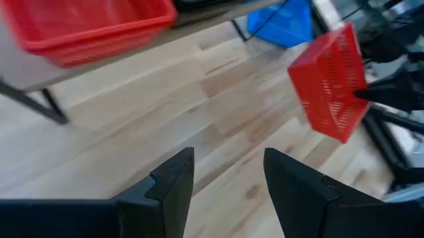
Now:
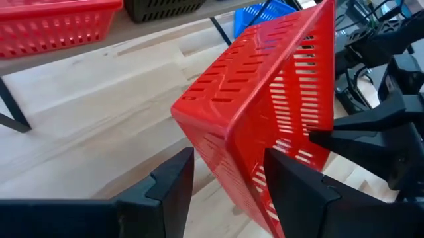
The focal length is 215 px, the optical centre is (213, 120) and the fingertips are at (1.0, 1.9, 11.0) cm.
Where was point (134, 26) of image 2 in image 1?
[171, 31]
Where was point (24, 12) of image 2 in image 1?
[95, 35]
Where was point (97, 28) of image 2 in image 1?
[146, 39]
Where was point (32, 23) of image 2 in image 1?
[98, 41]
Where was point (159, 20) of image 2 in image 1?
[192, 25]
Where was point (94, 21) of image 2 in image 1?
[146, 34]
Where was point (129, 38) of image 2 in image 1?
[165, 41]
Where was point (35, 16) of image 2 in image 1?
[102, 37]
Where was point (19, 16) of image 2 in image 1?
[91, 38]
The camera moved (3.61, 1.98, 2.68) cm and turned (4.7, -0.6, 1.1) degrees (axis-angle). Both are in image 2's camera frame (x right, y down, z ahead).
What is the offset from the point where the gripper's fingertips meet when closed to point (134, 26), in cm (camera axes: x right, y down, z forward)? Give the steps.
Match in image 1: (171, 31)
Lens distortion: small
With the camera's turn undone = (171, 31) rotated by (-4.7, 0.6, -1.1) degrees = (173, 52)
Disparity in x = 173 - 134 = 39 px
Pixels from centre = 173 - 213 = -40 px
Depth = (focal length * move right - pixels from centre * move ahead) / disparity = (215 * 3.61 - (-40) * 2.68) / 39 = (776.15 - (-107.2)) / 39 = 883.35 / 39 = 22.7 cm
Right of the camera ≈ -8.4 cm
Down from the camera ≈ -10.1 cm
From the fingertips = (right, down, depth) - fingertips = (-8.4, -10.1, 22.7) - (1.0, 1.9, 11.0) = (-9.4, -12.0, 11.7) cm
Between the fingers? no
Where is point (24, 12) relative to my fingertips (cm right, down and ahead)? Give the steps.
Match in image 1: (95, 35)
Lens distortion: small
With the camera's turn undone = (95, 35) rotated by (-4.7, 0.6, -1.1) degrees = (100, 57)
Disparity in x = 100 - 24 = 76 px
Pixels from centre = 100 - 213 = -113 px
Depth = (focal length * move right - pixels from centre * move ahead) / disparity = (215 * 3.61 - (-113) * 2.68) / 76 = (776.15 - (-302.84)) / 76 = 1078.99 / 76 = 14.2 cm
Right of the camera ≈ -12.6 cm
Down from the camera ≈ -7.3 cm
From the fingertips = (right, down, depth) - fingertips = (-12.6, -7.3, 14.2) - (1.0, 1.9, 11.0) = (-13.6, -9.2, 3.2) cm
Between the fingers? no
